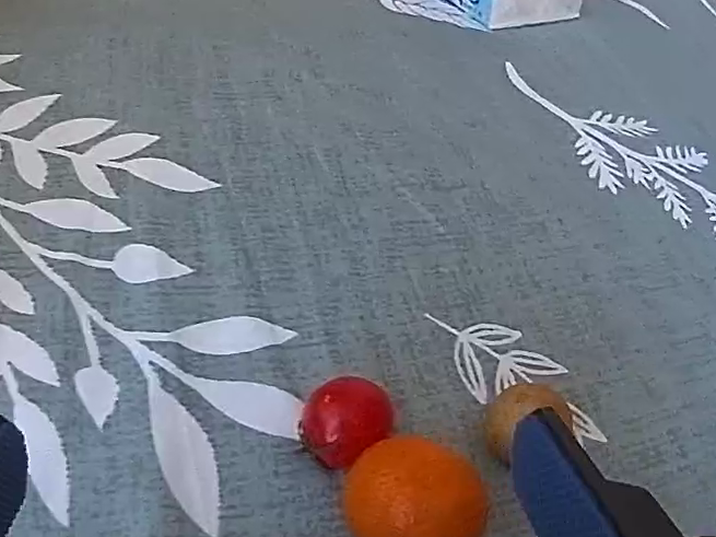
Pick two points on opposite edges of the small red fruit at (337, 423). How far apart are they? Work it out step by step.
Physical size: about 2.8 cm
Edges: (306, 449), (382, 388)
Size in the image = sqrt((382 - 306)^2 + (449 - 388)^2) = 97 px
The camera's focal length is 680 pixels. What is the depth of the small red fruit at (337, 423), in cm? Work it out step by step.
Distance = focal length * physical size / size in the image = 680 * 2.8 / 97 = 19.6 cm
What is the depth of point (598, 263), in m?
0.263
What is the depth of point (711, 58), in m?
0.413
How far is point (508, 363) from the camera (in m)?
0.225
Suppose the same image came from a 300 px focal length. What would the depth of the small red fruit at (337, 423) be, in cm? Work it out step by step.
Distance = focal length * physical size / size in the image = 300 * 2.8 / 97 = 8.7 cm
